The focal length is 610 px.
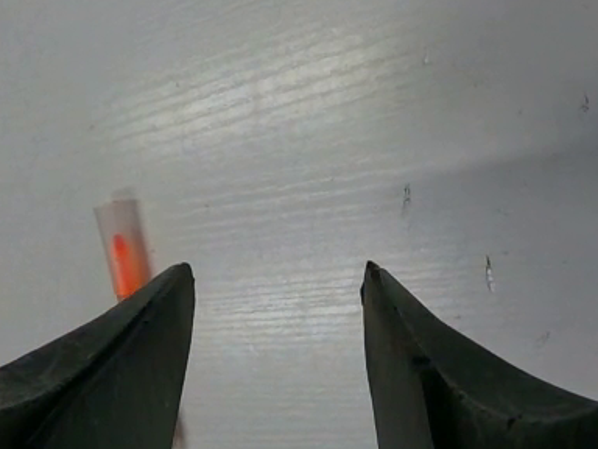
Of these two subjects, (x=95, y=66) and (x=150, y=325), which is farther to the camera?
(x=95, y=66)

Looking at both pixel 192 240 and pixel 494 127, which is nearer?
pixel 494 127

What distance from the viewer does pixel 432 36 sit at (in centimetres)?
19.1

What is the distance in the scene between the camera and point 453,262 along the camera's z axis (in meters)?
0.210

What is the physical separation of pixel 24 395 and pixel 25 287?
9.46 inches

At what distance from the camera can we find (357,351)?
9.20 inches

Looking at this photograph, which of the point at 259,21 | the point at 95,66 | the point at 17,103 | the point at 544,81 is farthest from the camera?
the point at 17,103

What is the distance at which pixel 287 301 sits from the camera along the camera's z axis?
0.239 metres

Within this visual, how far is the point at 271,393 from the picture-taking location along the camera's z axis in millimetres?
254

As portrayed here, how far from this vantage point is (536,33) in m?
0.180

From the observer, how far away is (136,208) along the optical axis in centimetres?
25.4

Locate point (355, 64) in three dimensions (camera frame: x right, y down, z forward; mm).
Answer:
(19, -53, 203)

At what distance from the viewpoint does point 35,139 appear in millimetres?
264

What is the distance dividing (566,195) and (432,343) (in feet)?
0.379

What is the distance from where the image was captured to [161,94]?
0.234 m

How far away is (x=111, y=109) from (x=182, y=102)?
0.034 meters

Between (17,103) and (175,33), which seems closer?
(175,33)

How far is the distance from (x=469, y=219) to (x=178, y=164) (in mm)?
113

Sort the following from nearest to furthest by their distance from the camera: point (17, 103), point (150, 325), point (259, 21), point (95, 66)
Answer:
1. point (150, 325)
2. point (259, 21)
3. point (95, 66)
4. point (17, 103)

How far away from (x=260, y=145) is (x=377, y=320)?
0.116m

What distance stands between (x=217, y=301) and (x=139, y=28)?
111mm

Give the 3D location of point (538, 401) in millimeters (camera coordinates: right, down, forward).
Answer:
(28, 21, 72)

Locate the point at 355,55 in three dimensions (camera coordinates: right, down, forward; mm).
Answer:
(19, -56, 202)
